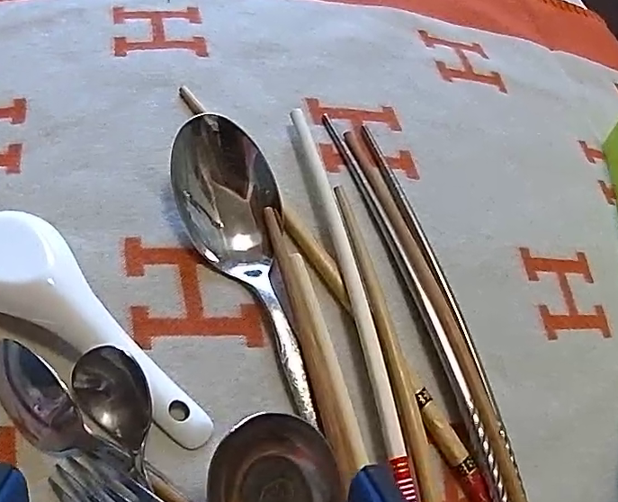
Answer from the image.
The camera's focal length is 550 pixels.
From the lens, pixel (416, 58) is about 30.1 centimetres away.
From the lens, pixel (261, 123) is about 24.6 centimetres away.
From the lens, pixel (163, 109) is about 23.7 centimetres away.
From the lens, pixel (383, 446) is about 18.8 centimetres away.
